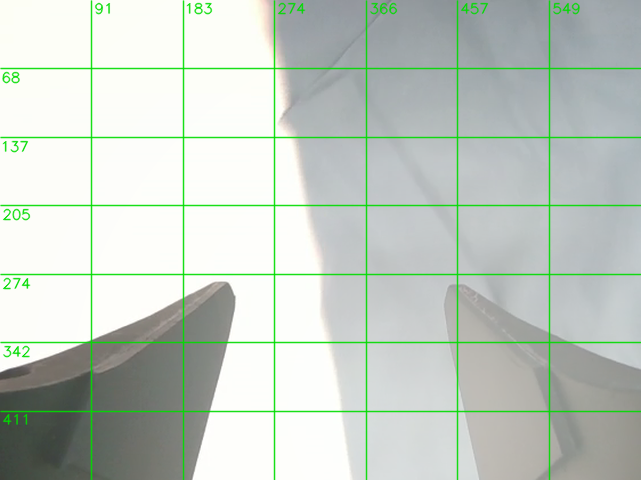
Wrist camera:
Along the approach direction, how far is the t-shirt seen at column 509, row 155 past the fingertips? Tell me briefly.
Something like 0.132 meters.
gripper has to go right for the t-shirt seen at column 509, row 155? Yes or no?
Yes.
